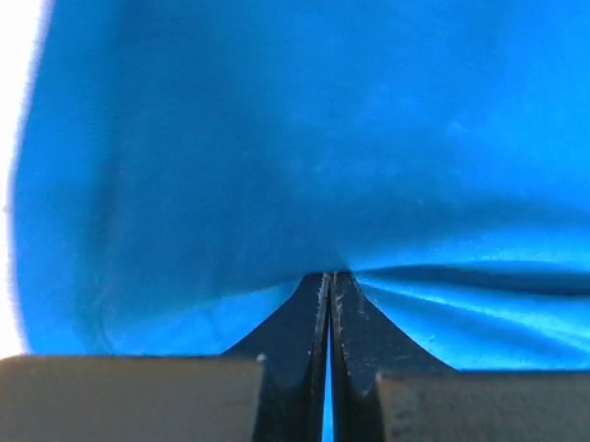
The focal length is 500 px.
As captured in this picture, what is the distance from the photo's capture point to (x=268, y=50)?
10.5cm

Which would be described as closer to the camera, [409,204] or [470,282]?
[409,204]

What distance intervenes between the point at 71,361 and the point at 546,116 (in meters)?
0.13

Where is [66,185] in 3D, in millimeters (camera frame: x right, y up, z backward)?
(-51, 8, -115)

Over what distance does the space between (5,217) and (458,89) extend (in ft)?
0.36

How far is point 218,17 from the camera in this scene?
9.9cm

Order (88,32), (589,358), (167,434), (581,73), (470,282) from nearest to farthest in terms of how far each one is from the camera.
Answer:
1. (167,434)
2. (88,32)
3. (581,73)
4. (470,282)
5. (589,358)

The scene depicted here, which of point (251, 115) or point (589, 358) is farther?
point (589, 358)

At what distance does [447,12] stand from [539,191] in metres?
0.06

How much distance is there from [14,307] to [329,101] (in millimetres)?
97

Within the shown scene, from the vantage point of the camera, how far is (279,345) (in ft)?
0.28

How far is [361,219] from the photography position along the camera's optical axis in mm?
134

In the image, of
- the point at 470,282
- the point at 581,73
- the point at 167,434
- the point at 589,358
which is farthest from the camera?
the point at 589,358

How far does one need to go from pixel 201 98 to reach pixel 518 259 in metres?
0.10

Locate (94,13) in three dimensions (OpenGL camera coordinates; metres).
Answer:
(-0.038, 0.039, -0.095)

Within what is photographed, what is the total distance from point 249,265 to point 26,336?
0.06m

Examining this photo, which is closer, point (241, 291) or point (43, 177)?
point (43, 177)

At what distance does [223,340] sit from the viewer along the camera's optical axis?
0.15m

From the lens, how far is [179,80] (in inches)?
4.16

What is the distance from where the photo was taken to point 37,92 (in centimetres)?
10.2

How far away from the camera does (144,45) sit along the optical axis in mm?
100

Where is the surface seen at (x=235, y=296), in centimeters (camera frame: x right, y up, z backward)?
(-1.6, -2.1, -14.2)

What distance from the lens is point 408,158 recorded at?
0.413 ft
